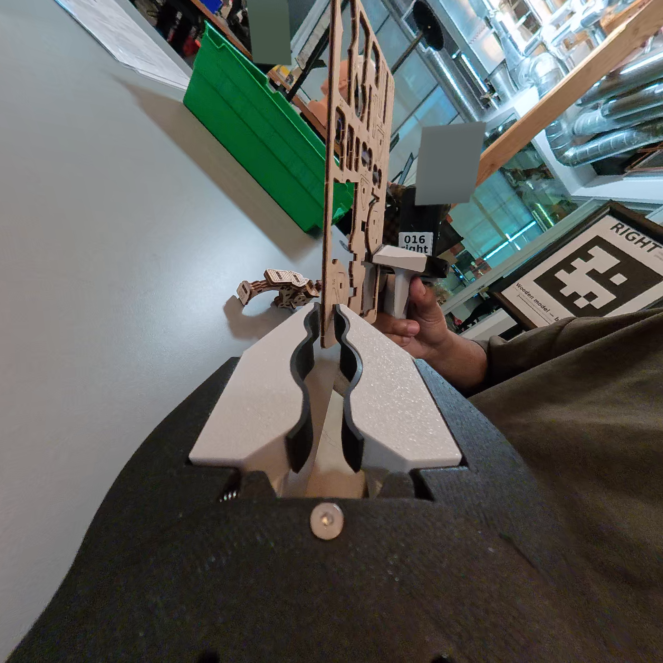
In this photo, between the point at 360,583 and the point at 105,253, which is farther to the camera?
the point at 105,253

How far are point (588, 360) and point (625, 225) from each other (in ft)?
1.770

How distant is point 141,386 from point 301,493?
0.111 m

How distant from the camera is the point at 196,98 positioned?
416 millimetres

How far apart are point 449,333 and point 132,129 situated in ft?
1.357

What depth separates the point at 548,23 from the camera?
2.746m

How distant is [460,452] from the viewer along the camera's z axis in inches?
2.59

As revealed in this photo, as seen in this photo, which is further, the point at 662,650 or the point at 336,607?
the point at 662,650

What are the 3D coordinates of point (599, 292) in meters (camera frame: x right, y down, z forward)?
(0.576, -0.083, 0.598)

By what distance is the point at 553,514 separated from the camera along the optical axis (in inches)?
8.35

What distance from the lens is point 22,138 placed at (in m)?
0.178

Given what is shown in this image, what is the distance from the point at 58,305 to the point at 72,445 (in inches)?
2.80

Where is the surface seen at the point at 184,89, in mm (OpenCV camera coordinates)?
(-248, -406, 468)

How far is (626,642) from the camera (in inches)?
5.94

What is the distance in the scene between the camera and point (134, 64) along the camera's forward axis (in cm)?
37.7

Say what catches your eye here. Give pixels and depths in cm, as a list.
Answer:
- laser-cut wooden sheet (359,150): 15.9 cm
- framed marker board (588,272): 61.6 cm
- half-built wooden model (283,292): 25.8 cm
- green bin (258,132): 41.9 cm
- grey table (107,251): 17.5 cm

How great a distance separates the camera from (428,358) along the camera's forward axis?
1.171ft

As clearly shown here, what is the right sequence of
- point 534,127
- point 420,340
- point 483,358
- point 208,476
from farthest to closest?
point 534,127
point 483,358
point 420,340
point 208,476
